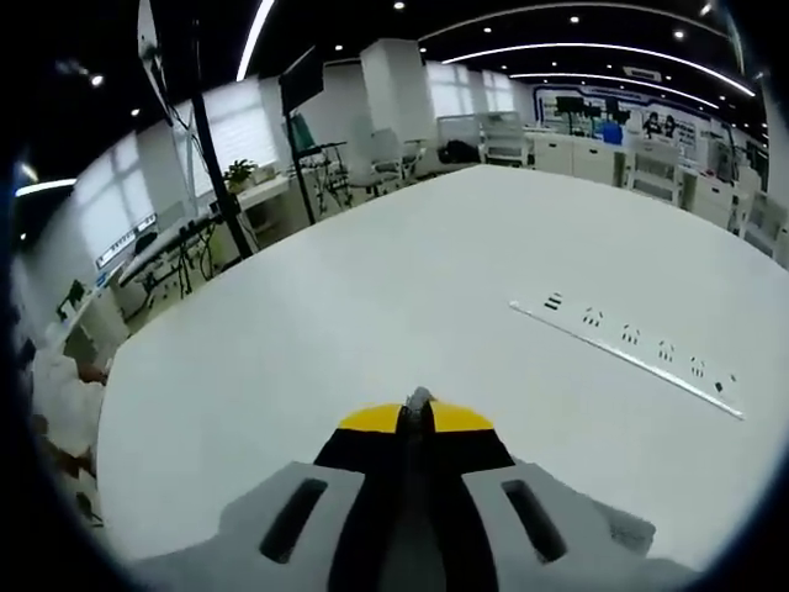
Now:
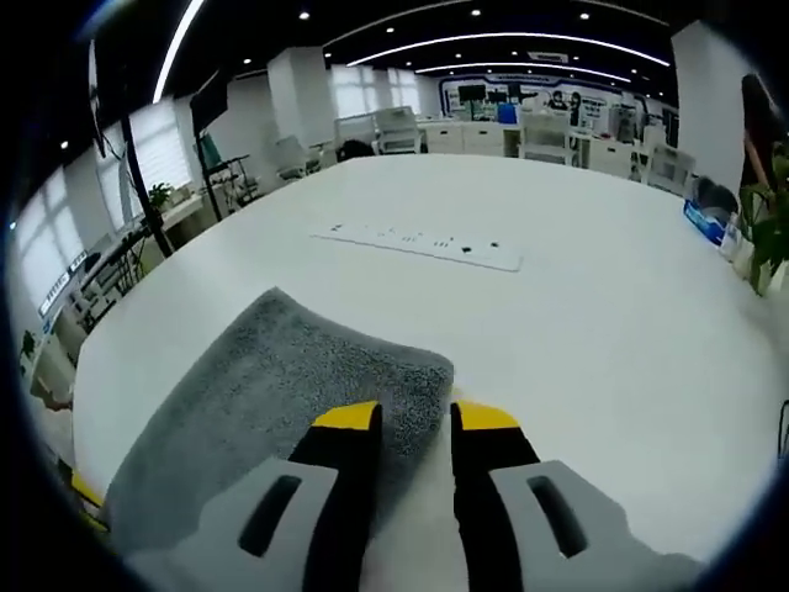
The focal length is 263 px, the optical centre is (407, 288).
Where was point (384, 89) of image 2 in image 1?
[478, 91]
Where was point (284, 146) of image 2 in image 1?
[379, 138]
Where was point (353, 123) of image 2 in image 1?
[454, 123]
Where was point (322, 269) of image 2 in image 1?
[575, 406]
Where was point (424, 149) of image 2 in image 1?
[531, 162]
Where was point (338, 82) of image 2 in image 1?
[433, 79]
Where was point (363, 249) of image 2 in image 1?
[618, 368]
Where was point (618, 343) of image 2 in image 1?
out of view
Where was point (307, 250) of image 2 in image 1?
[526, 347]
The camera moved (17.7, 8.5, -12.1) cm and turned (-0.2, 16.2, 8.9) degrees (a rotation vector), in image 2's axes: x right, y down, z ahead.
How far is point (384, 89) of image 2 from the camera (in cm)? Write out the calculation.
In image 1: (478, 91)
Lens distortion: too large to triangulate
Depth ≈ 483.2 cm
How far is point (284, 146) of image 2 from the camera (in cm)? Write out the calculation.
In image 1: (379, 138)
Lens distortion: too large to triangulate
Depth ≈ 281.6 cm
